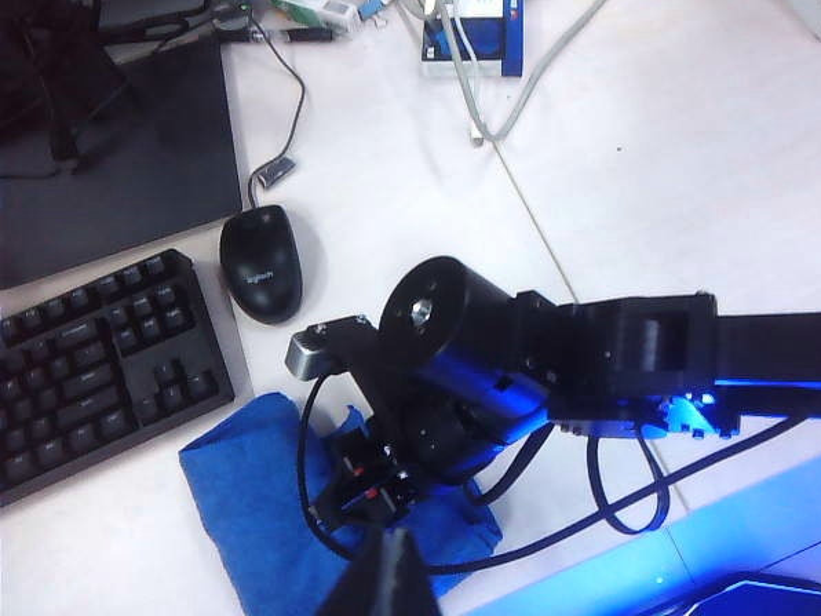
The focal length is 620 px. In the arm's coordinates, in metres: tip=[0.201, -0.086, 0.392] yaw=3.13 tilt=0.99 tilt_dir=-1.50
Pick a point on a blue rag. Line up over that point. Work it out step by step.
Blue rag: pixel (240, 471)
Going straight down, the gripper lands at: (501, 597)
Offset right in the picture: about -0.181 m
Offset up in the picture: about 0.074 m
Picture right, in the arm's axes = (cos(yaw), sin(yaw)) = (cos(3.13), sin(3.13)) = (-1.000, 0.012)
Picture up, in the arm's axes = (-sin(yaw), cos(yaw)) = (-0.012, -1.000)
Move = offset right * picture right + offset up * picture up = -0.181 * (-1.000, 0.012) + 0.074 * (-0.012, -1.000) = (0.180, -0.076) m
Target = tip + move = (0.201, -0.086) + (0.180, -0.076) = (0.381, -0.162) m
Length of the move = sqrt(0.180^2 + (-0.076)^2) = 0.195 m
Lined up before moving (within 0.02 m)? 0.195 >= 0.02, so no
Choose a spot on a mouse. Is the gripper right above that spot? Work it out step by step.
Mouse: pixel (258, 247)
Going straight down, the gripper lands at: (501, 597)
Offset right in the picture: about -0.193 m
Offset up in the picture: about 0.250 m
Picture right, in the arm's axes = (cos(yaw), sin(yaw)) = (cos(3.13), sin(3.13)) = (-1.000, 0.012)
Picture up, in the arm's axes = (-sin(yaw), cos(yaw)) = (-0.012, -1.000)
Move = offset right * picture right + offset up * picture up = -0.193 * (-1.000, 0.012) + 0.250 * (-0.012, -1.000) = (0.190, -0.252) m
Target = tip + move = (0.201, -0.086) + (0.190, -0.252) = (0.391, -0.338) m
Length of the move = sqrt(0.190^2 + (-0.252)^2) = 0.316 m
Lined up (within 0.02 m)? 0.316 >= 0.02, so no
